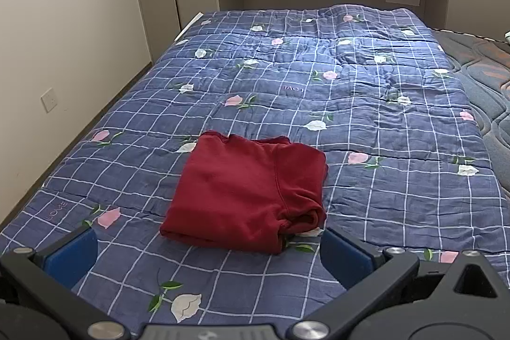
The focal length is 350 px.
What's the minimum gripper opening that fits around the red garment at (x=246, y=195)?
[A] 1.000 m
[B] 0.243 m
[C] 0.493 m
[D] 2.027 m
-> B
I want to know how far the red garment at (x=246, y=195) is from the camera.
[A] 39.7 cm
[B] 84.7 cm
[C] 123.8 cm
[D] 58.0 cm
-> D
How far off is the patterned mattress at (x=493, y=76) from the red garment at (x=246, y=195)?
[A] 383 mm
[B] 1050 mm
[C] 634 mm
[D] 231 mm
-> B
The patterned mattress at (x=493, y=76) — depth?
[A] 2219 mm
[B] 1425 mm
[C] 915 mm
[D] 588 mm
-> C
